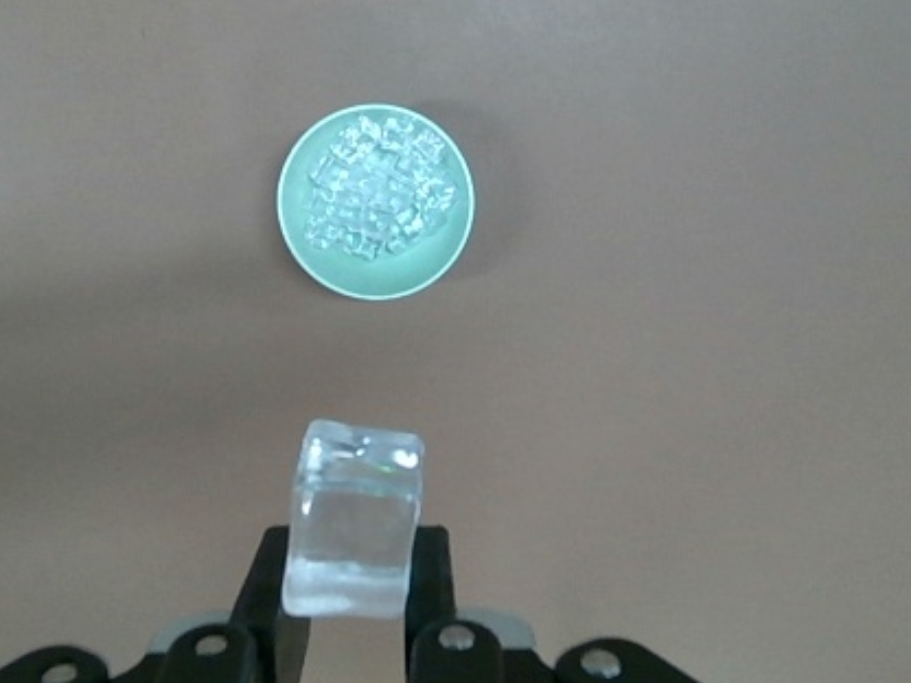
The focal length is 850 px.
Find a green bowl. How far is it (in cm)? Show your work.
Position in the image: (353, 276)
Opposite edges: (277, 201), (474, 201)
Apparent span = 474 - 277 = 197 px
Physical span ~ 13.5 cm
Distance from the camera = focal length * physical span / apparent span = 850 * 13.5 / 197 = 58.2 cm
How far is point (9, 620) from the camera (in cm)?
70.3
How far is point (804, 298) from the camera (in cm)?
63.9
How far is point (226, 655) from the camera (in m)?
0.114
